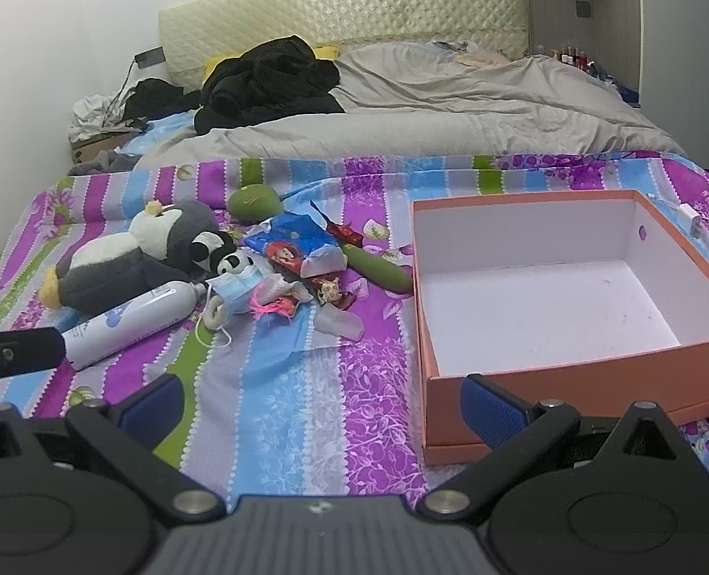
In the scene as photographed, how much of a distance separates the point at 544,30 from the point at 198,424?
89.57 inches

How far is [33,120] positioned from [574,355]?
2019 mm

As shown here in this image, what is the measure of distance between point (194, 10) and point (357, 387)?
206.4 cm

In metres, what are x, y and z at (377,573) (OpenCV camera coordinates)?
(0.003, 0.035, 0.044)

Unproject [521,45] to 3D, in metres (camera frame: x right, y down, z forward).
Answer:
(0.854, -1.189, 1.778)

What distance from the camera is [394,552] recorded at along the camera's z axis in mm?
48

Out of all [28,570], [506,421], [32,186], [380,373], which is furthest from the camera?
[32,186]

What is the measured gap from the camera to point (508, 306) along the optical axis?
1.747 ft

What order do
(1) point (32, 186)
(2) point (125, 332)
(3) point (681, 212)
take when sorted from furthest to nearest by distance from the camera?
(1) point (32, 186), (3) point (681, 212), (2) point (125, 332)

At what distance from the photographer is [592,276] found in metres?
0.55

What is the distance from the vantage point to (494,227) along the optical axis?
56.2cm

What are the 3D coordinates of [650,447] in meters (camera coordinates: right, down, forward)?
(0.064, 0.034, 0.071)

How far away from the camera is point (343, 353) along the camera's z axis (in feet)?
1.63

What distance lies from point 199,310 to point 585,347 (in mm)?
532

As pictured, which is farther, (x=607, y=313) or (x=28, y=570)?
(x=607, y=313)

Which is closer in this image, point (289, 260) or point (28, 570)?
point (28, 570)

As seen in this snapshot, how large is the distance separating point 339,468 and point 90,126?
6.506 feet

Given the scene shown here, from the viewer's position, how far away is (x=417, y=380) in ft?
1.49

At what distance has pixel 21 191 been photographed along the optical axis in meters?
1.32

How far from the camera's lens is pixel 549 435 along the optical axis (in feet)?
0.25

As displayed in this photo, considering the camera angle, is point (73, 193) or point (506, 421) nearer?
point (506, 421)

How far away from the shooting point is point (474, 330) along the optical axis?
510mm

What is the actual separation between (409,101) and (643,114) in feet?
4.48
